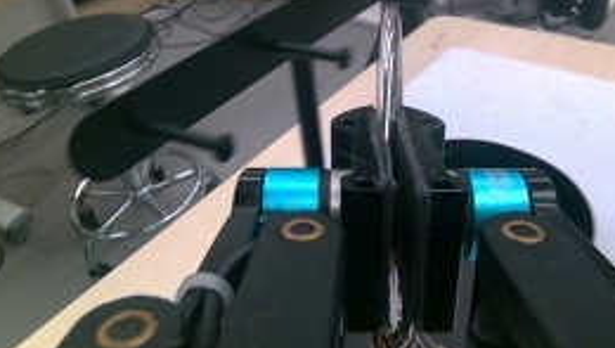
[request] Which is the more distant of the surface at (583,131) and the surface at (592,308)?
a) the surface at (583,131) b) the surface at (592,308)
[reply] a
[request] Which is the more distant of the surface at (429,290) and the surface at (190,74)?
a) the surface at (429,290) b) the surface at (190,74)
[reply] b
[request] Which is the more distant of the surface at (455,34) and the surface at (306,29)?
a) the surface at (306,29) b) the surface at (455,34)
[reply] b
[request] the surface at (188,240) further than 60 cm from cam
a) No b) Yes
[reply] a
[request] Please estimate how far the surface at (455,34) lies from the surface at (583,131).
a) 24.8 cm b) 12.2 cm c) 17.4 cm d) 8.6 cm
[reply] a
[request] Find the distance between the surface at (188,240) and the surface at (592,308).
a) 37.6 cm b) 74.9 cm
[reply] a
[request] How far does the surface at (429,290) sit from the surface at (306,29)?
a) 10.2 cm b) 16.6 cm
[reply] b
